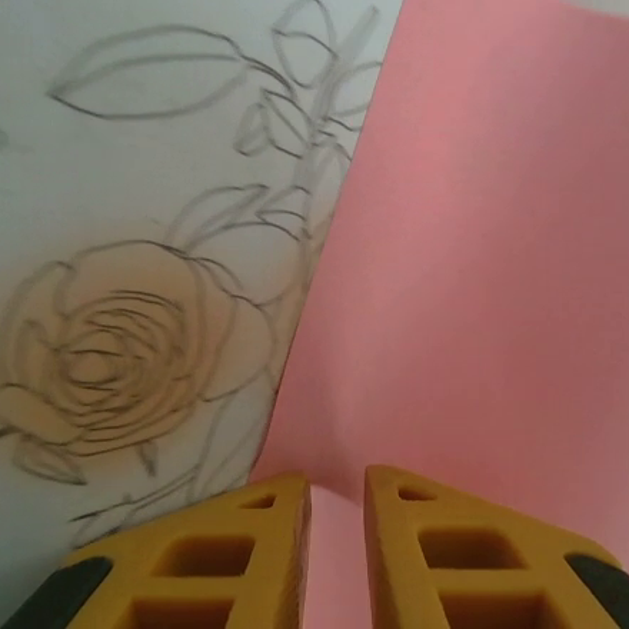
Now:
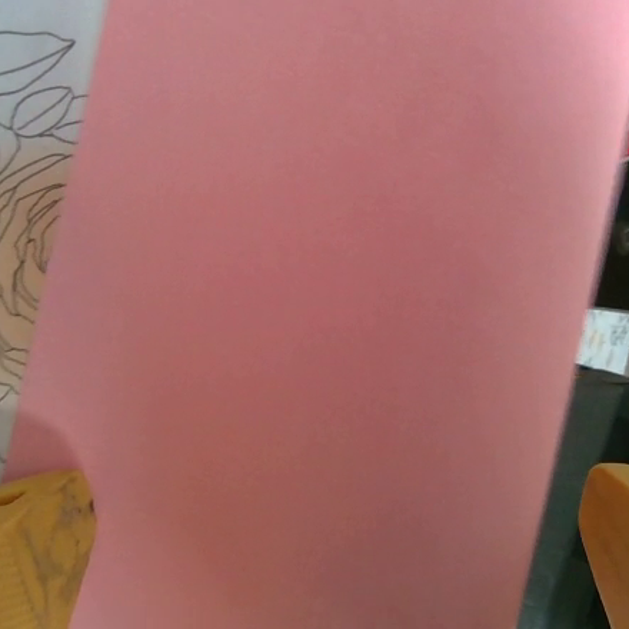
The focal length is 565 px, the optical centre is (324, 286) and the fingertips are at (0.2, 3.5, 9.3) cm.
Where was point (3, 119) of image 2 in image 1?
[351, 153]
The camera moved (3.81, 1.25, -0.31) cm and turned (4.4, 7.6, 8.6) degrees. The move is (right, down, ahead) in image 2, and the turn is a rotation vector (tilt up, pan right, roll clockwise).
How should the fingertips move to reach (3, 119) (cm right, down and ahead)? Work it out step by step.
Same point in image 1: (351, 153)
Lens distortion: small
Corrected for the turn = (351, 153) rotated by (-4.4, -7.6, -8.6) degrees = (260, 201)
Shift in x = 260 - 3 = 257 px
Pixels from centre = 260 - 324 = -64 px
Depth = (focal length * move right - pixels from centre * move ahead) / shift = (565 * 3.81 - (-64) * (-0.31)) / 257 = (2152.65 - 19.84) / 257 = 2132.81 / 257 = 8.3 cm
Right of the camera = (x - centre x) * depth / focal length = (3 - 324) * 8.3 / 565 = -4.7 cm
Down from the camera = (y - centre y) * depth / focal length = (119 - 286) * 8.3 / 565 = -2.5 cm
From the fingertips = (right, down, depth) - fingertips = (-4.7, -2.5, 8.3) - (0.2, 3.5, 9.3) = (-4.9, -6.0, -1.0) cm
Between the fingers? no
